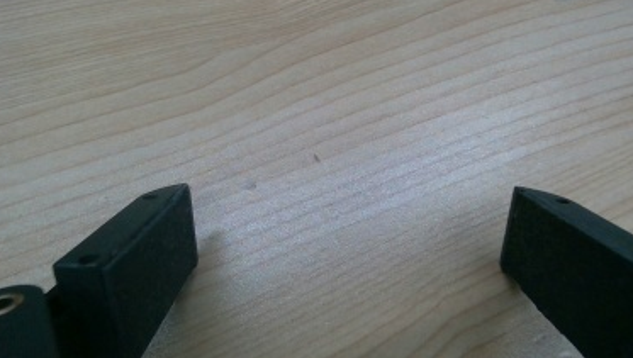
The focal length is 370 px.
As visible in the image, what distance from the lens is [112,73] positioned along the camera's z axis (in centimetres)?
13.4

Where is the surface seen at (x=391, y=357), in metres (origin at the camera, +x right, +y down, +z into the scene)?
(0.019, 0.046, 0.095)

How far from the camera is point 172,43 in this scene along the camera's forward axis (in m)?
0.141

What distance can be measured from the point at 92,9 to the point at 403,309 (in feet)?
0.534

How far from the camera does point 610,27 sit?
147mm

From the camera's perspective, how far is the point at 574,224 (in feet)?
0.228

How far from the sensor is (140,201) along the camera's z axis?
80 millimetres

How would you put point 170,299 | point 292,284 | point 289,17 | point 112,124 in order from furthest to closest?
point 289,17
point 112,124
point 292,284
point 170,299

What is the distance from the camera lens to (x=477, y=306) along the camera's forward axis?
0.331 feet

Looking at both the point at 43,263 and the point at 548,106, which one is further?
the point at 548,106

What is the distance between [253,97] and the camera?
130 millimetres

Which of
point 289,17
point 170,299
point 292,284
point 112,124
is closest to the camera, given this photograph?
point 170,299

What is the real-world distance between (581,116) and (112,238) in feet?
0.484

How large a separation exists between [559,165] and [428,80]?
52 millimetres

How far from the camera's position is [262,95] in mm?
130

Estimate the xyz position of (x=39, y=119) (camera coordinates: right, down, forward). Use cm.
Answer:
(-9.5, -2.0, 12.5)

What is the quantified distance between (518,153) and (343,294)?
0.075 meters

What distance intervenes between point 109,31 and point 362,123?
4.15 inches

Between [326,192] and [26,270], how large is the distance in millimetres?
89

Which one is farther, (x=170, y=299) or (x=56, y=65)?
(x=56, y=65)

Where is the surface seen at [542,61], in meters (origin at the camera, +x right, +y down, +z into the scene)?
(0.085, -0.044, 0.140)

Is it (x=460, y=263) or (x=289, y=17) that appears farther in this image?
(x=289, y=17)

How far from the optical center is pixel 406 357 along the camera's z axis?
9.5 cm
